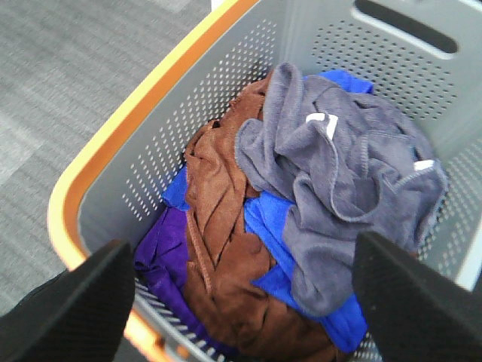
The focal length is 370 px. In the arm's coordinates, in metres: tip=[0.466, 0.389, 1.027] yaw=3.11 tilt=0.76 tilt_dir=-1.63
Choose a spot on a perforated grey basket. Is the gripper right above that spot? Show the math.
Perforated grey basket: pixel (227, 84)
Where the gripper would land: (224, 300)
Offset right in the picture ≈ -0.003 m
Offset up in the picture ≈ 0.220 m
Picture right, in the arm's axes = (cos(yaw), sin(yaw)) = (cos(3.11), sin(3.11)) = (-1.000, 0.032)
Picture up, in the arm's axes = (-sin(yaw), cos(yaw)) = (-0.032, -1.000)
Move = offset right × picture right + offset up × picture up = -0.003 × (-1.000, 0.032) + 0.220 × (-0.032, -1.000) = (-0.004, -0.220) m
Goal = tip + move = (0.466, 0.389) + (-0.004, -0.220) = (0.462, 0.169) m
Distance to move = √((-0.004)² + (-0.220)²) = 0.220 m
Lined up (within 0.02 m)? 0.220 ≥ 0.02, so no
